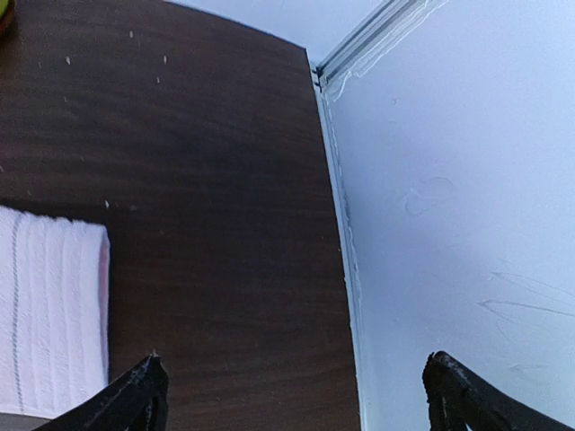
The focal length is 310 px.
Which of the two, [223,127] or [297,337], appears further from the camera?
[223,127]

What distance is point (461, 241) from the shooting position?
0.289m

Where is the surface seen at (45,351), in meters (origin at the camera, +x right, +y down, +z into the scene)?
(-0.178, 0.099, 0.153)

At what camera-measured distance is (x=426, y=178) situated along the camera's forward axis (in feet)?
1.106

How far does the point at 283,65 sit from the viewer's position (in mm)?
412

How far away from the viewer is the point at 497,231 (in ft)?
0.838

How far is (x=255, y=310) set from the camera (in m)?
0.266

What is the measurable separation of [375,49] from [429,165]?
22.0cm

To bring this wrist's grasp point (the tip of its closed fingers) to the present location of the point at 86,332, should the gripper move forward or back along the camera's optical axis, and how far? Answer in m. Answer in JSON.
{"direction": "forward", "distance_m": 0.075}

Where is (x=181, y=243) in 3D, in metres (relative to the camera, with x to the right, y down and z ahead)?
(-0.094, 0.026, 0.250)

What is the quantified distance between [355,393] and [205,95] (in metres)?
0.371

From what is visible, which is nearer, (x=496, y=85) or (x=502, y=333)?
(x=502, y=333)

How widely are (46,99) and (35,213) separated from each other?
115 millimetres

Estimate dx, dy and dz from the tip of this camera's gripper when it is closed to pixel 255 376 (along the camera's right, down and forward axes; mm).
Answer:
(-34, 90, 150)

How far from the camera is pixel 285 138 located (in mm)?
360

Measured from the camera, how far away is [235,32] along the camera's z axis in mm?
383

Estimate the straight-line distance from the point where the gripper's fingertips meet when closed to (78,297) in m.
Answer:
0.165

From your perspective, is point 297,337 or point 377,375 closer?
point 297,337

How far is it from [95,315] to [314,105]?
14.66 inches

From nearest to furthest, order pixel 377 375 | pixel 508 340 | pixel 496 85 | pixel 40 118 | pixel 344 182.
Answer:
pixel 40 118, pixel 508 340, pixel 496 85, pixel 377 375, pixel 344 182

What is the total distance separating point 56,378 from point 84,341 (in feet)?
0.139

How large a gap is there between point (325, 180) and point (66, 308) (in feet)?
1.011

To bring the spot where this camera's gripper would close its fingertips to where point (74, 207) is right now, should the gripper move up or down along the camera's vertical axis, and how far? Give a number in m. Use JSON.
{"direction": "up", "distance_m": 0.059}

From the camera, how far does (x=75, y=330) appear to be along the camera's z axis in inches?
6.47

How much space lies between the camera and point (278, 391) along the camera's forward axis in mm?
247

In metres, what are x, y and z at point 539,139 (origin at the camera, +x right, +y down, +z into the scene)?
(0.239, -0.071, 0.220)

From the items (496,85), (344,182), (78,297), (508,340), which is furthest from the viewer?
(344,182)
